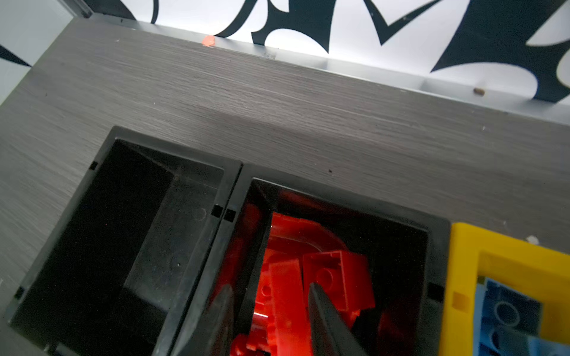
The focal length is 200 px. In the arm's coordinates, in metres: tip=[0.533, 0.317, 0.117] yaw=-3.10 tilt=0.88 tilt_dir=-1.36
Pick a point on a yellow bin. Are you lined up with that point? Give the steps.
Yellow bin: pixel (499, 256)
Going straight down, the gripper lands at: (282, 287)
Offset right in the picture ≈ 0.108 m
Offset up in the picture ≈ 0.015 m
Picture right, in the arm's axes = (cos(yaw), sin(yaw)) = (cos(-3.10), sin(-3.10)) = (-0.999, -0.042)
Picture up, in the arm's axes = (-sin(yaw), cos(yaw)) = (0.042, -0.999)
Move = offset right · picture right + offset up · picture up = 0.108 · (-0.999, -0.042) + 0.015 · (0.042, -0.999) = (-0.107, -0.020) m
New position = tip + move = (0.533, 0.317) + (-0.107, -0.020) = (0.426, 0.297) m
Length of the move = √((-0.107)² + (-0.020)²) = 0.109 m
Lined up (within 0.02 m)? 0.109 ≥ 0.02, so no
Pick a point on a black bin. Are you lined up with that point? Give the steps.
Black bin: pixel (104, 295)
Going straight down, the gripper lands at: (282, 287)
Offset right in the picture ≈ -0.169 m
Offset up in the picture ≈ -0.010 m
Picture right, in the arm's axes = (cos(yaw), sin(yaw)) = (cos(-3.10), sin(-3.10)) = (-0.999, -0.042)
Picture up, in the arm's axes = (-sin(yaw), cos(yaw)) = (0.042, -0.999)
Move = offset right · picture right + offset up · picture up = -0.169 · (-0.999, -0.042) + (-0.010) · (0.042, -0.999) = (0.168, 0.017) m
New position = tip + move = (0.533, 0.317) + (0.168, 0.017) = (0.701, 0.334) m
Length of the move = √(0.168² + 0.017²) = 0.169 m
Lined up (within 0.02 m)? 0.169 ≥ 0.02, so no
